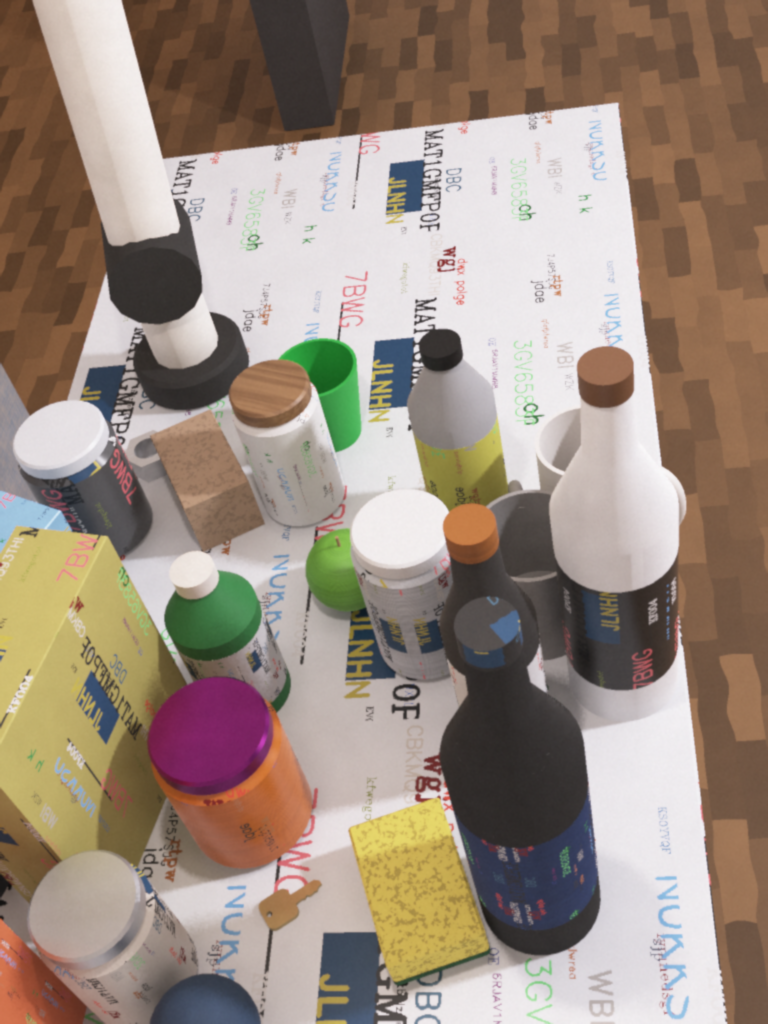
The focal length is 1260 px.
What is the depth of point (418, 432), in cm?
91.4
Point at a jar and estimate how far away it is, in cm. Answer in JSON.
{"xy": [286, 442], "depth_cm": 95.4}
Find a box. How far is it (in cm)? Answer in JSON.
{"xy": [208, 480], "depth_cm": 100.9}
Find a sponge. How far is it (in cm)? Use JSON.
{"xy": [418, 892], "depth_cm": 77.8}
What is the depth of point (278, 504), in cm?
101.1
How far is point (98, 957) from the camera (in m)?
0.706
